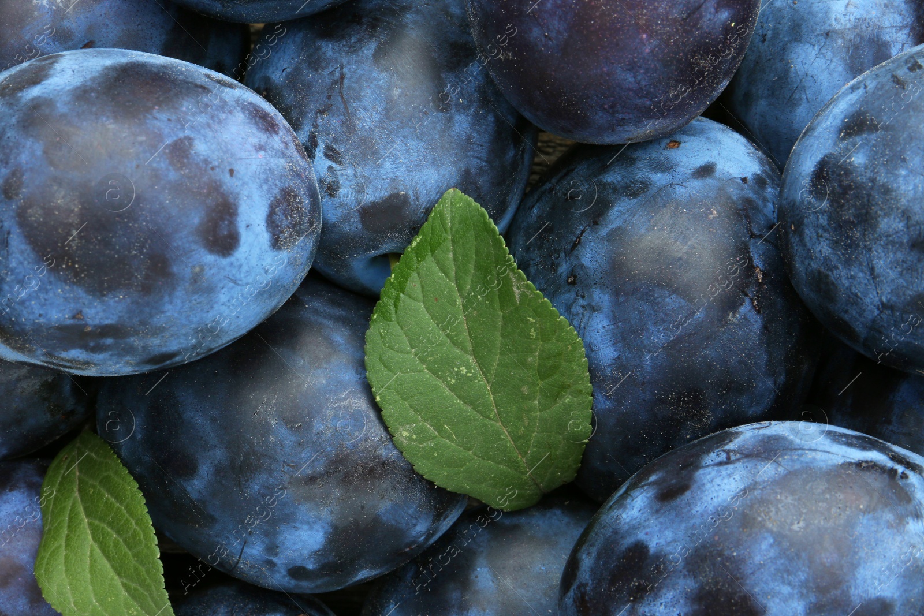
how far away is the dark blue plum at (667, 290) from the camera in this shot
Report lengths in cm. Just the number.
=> 12.9
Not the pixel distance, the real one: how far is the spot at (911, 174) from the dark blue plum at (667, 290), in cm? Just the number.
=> 3.0
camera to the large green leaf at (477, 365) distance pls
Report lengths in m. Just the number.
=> 0.134
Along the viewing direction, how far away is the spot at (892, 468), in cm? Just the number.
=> 11.6
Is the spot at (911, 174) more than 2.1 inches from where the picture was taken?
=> yes
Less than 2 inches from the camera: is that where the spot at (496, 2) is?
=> no
